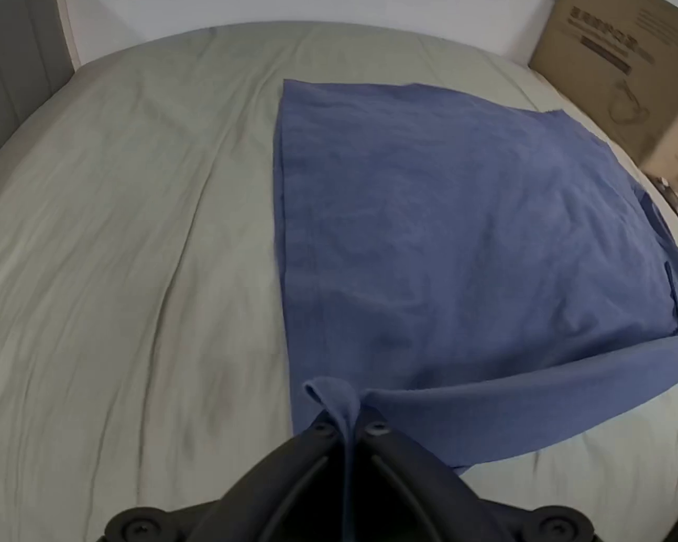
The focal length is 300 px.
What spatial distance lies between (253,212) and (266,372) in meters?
0.118

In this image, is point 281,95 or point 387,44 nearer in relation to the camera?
point 281,95

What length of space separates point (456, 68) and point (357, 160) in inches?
18.53

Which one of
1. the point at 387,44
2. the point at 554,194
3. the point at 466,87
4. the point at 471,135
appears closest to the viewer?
the point at 554,194

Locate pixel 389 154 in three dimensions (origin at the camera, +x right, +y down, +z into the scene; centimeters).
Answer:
(4.6, -10.9, 26.3)

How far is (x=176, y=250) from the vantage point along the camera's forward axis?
0.617 feet

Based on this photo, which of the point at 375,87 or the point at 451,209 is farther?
the point at 375,87

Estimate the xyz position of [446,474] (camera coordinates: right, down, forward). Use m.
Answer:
(0.027, 0.051, 0.061)

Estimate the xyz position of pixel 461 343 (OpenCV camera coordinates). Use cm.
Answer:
(7.5, 4.4, 16.8)

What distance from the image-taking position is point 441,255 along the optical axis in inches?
7.97

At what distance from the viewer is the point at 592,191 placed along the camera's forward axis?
291 mm

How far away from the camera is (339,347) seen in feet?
0.521

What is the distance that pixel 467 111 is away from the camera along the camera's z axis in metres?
0.343

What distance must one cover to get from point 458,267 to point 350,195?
97 millimetres

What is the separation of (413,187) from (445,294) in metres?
0.101

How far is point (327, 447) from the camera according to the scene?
0.077 metres

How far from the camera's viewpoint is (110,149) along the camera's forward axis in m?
0.254

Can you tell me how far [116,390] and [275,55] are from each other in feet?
1.749

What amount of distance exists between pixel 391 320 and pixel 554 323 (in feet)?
0.420

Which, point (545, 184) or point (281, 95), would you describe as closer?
point (545, 184)

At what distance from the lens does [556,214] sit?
0.246 m

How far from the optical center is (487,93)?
43.7 centimetres

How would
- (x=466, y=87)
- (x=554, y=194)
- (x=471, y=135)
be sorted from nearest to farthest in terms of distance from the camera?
(x=554, y=194) < (x=471, y=135) < (x=466, y=87)
